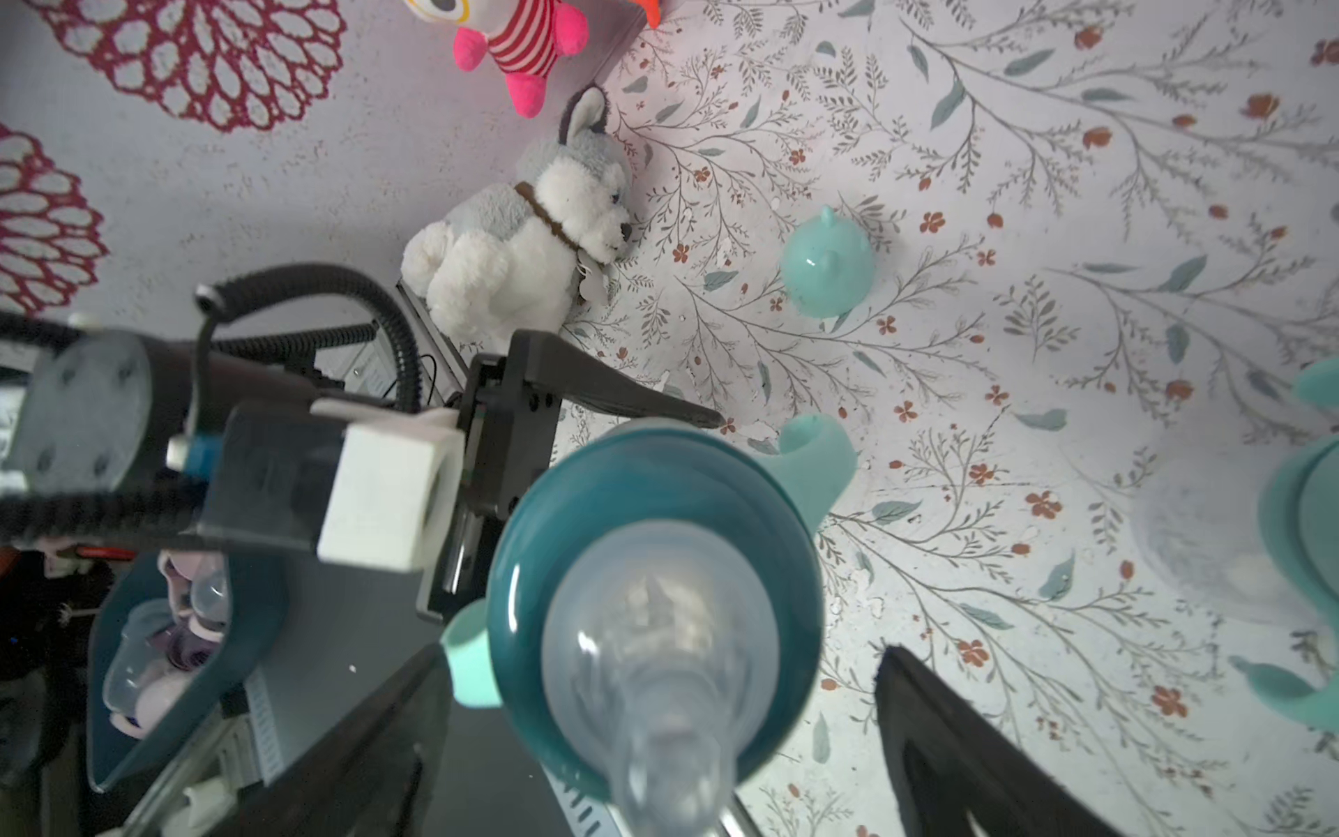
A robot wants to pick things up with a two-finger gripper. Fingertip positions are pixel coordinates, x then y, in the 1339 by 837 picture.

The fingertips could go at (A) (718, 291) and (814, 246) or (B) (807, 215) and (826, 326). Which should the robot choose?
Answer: B

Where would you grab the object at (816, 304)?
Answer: [[771, 289], [888, 243]]

